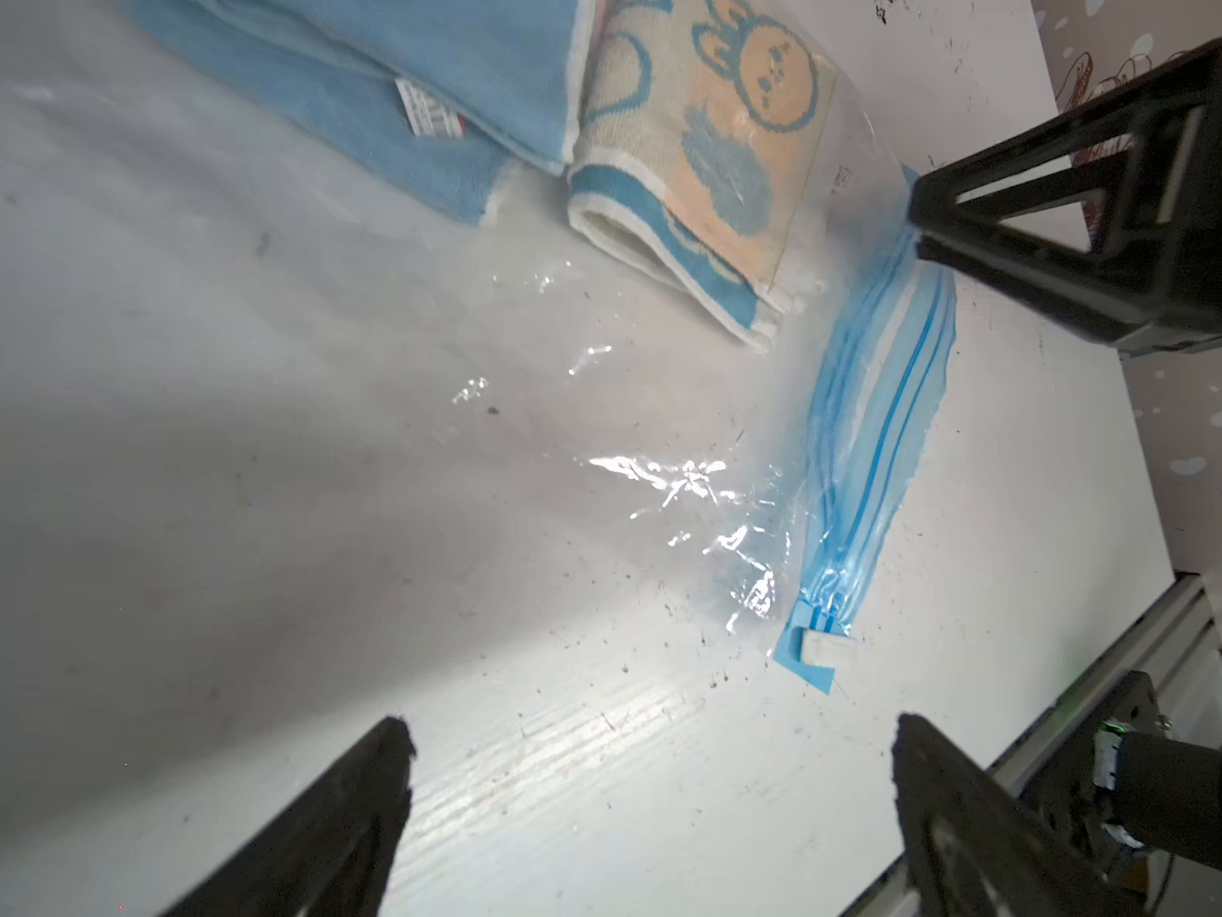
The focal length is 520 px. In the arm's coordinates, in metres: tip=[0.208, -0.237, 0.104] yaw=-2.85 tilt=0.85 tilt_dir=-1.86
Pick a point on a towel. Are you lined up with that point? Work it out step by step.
Towel: pixel (434, 87)
Going straight down, the gripper lands at: (501, 662)
Offset right in the picture: about -0.039 m
Offset up in the picture: about 0.161 m
Picture right, in the arm's axes = (cos(yaw), sin(yaw)) = (cos(-2.85), sin(-2.85)) = (-0.958, -0.287)
Picture up, in the arm's axes = (-sin(yaw), cos(yaw)) = (0.287, -0.958)
Move = offset right * picture right + offset up * picture up = -0.039 * (-0.958, -0.287) + 0.161 * (0.287, -0.958) = (0.084, -0.143) m
New position = tip + move = (0.208, -0.237) + (0.084, -0.143) = (0.292, -0.380) m
Length of the move = sqrt(0.084^2 + (-0.143)^2) = 0.166 m
Lined up (within 0.02 m)? 0.166 >= 0.02, so no
